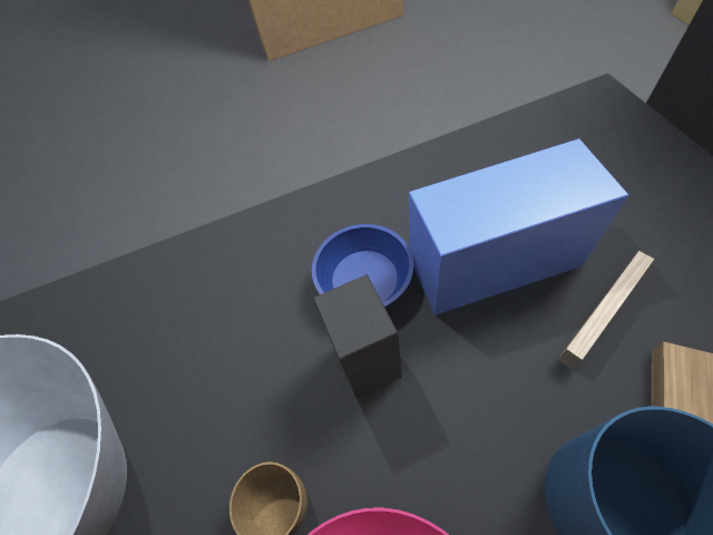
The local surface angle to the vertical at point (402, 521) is 30 degrees.
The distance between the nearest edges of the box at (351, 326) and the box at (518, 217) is 50mm.
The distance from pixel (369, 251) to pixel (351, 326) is 146mm.
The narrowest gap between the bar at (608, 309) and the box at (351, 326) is 124mm.
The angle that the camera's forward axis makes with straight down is 32 degrees.
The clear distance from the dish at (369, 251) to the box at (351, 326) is 4mm.
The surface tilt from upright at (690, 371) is 90 degrees.
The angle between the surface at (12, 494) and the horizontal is 0 degrees.
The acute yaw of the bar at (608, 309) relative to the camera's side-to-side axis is 46 degrees.
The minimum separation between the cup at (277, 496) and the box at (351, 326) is 68mm.
